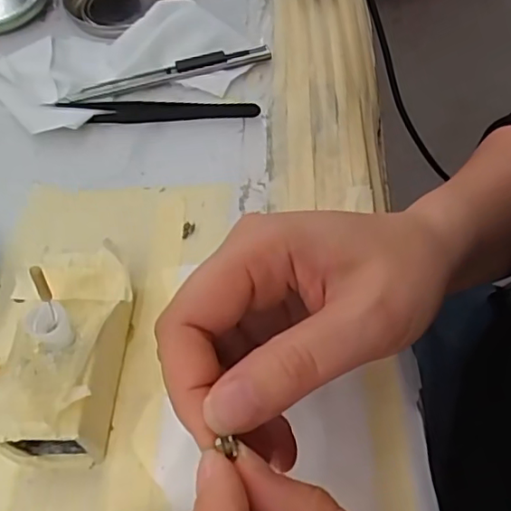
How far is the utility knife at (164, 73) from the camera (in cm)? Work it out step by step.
Edge pixels: (57, 102), (270, 51)
Real size across the view ~ 13.9 cm
Size in pixels = sqrt((270 - 57)**2 + (102 - 51)**2) = 219 px
Focal length ~ 560 px
Depth = focal length * real size / size in pixels = 560 * 13.9 / 219 = 35.5 cm
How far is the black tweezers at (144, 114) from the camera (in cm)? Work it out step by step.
Edge pixels: (54, 106), (260, 107)
Real size across the view ~ 12.4 cm
Size in pixels = sqrt((260 - 54)**2 + (107 - 106)**2) = 206 px
Depth = focal length * real size / size in pixels = 560 * 12.4 / 206 = 33.7 cm
